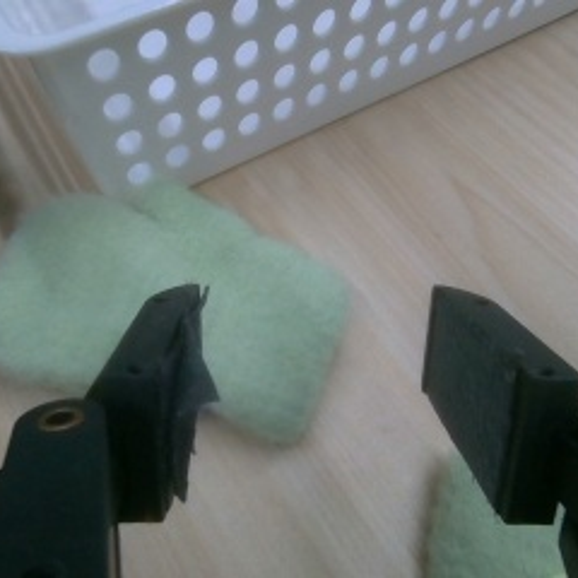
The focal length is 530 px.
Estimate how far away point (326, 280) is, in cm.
17.6
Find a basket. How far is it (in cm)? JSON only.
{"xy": [191, 83], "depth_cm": 16.6}
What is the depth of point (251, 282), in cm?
17.0
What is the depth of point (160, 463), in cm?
7.2
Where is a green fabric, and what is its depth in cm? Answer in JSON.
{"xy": [102, 249], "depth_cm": 16.6}
